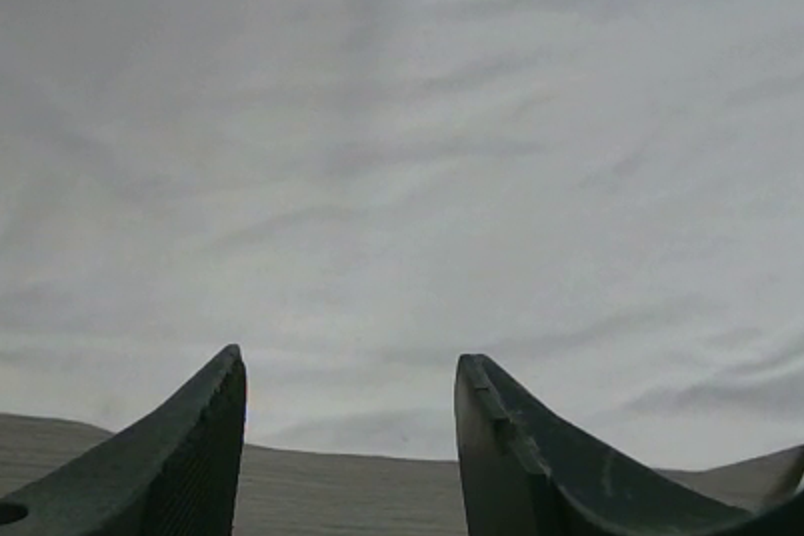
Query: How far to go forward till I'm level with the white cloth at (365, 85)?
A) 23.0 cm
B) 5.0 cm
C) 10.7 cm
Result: C
